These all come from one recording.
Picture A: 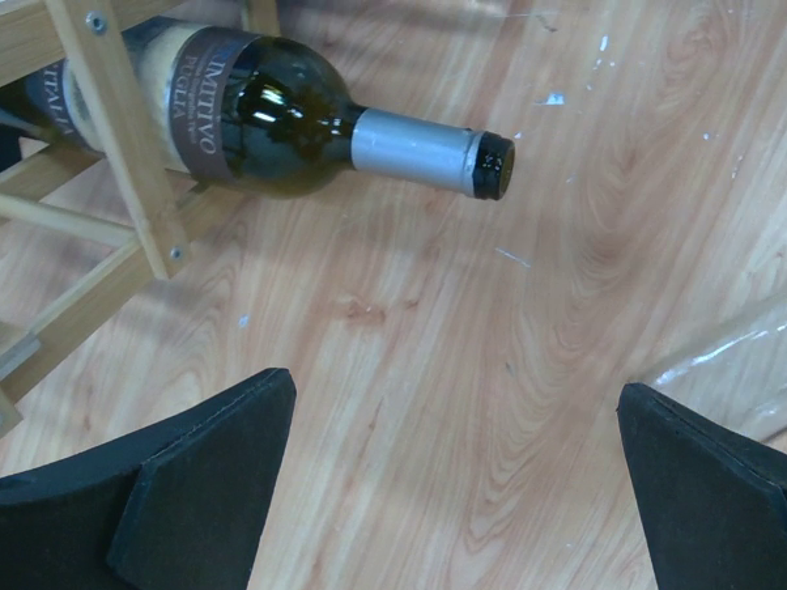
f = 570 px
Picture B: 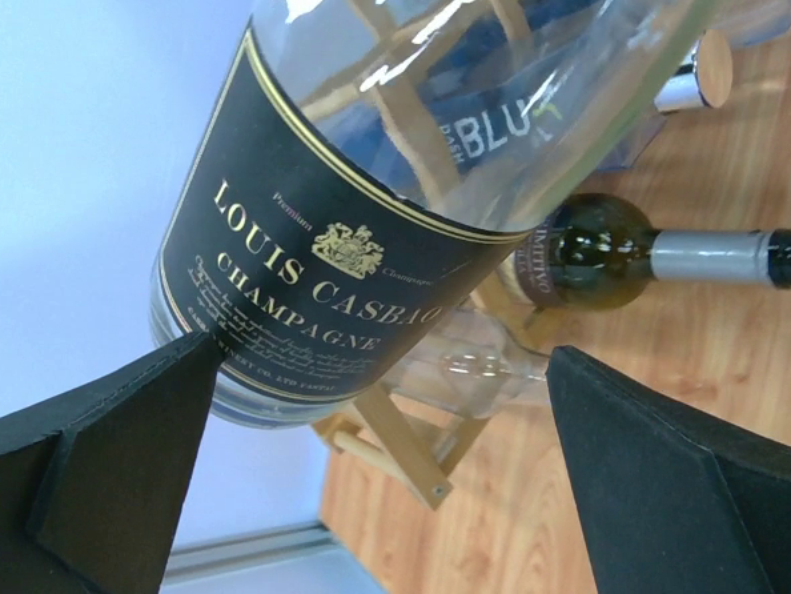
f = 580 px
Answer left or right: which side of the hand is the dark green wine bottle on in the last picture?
right
